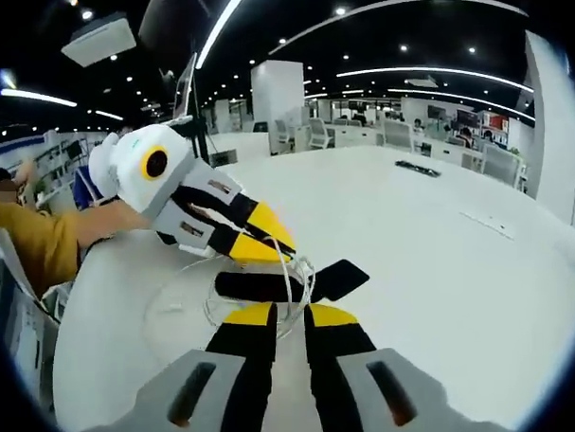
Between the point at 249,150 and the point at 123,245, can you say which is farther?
the point at 249,150

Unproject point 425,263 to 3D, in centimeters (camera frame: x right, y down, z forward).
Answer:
(14.3, 4.9, 16.8)

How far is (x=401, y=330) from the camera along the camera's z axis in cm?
11.1

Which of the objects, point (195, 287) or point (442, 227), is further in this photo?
point (442, 227)

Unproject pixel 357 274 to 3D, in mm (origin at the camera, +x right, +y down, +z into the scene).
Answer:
(62, 52, 166)

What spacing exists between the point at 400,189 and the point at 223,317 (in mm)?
380

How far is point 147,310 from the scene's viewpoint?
0.134 m

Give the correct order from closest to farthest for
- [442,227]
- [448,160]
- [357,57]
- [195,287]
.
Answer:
[195,287], [442,227], [448,160], [357,57]

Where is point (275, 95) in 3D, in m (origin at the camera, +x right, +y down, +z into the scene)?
(-0.293, -2.791, 4.026)

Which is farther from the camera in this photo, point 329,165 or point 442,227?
point 329,165

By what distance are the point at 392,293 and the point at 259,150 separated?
2107mm

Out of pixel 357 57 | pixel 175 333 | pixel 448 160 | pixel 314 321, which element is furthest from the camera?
pixel 357 57

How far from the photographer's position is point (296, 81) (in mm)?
4094

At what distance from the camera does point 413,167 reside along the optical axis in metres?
0.512

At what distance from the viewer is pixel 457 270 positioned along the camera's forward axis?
5.85 inches

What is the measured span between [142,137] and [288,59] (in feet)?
17.545

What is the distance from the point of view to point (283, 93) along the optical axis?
160.43 inches

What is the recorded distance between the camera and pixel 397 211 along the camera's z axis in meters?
0.275

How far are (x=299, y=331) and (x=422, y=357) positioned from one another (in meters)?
0.092

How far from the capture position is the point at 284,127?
4060 millimetres

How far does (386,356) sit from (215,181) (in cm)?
19.3

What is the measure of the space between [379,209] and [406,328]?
0.664ft

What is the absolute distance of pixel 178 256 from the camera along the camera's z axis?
208mm
